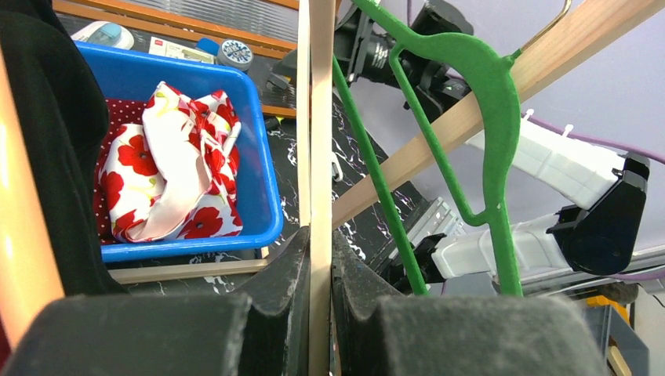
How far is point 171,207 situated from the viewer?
40.4 centimetres

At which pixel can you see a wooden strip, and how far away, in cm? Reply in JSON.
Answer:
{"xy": [320, 156], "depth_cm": 11.4}

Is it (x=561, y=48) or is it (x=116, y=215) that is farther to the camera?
(x=116, y=215)

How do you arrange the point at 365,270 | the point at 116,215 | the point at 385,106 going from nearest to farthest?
the point at 365,270
the point at 116,215
the point at 385,106

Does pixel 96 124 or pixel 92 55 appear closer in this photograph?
pixel 96 124

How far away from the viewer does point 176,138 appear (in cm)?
45.9

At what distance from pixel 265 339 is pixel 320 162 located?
76 mm

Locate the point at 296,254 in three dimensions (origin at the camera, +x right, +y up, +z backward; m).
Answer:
(-0.009, -0.019, -0.104)

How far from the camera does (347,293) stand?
0.07 meters

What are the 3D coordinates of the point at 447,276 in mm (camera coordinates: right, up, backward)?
(207, -147, -577)

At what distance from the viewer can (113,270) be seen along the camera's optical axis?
1.413ft

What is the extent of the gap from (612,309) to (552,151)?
8.767ft

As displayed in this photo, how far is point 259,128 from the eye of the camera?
1.776 feet

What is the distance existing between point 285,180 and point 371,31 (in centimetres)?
34.5

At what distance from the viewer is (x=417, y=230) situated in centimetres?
79.6

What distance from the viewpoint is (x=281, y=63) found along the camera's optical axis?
18.18 inches

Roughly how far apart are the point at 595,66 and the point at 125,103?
2.540ft

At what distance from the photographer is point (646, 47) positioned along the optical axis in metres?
0.51
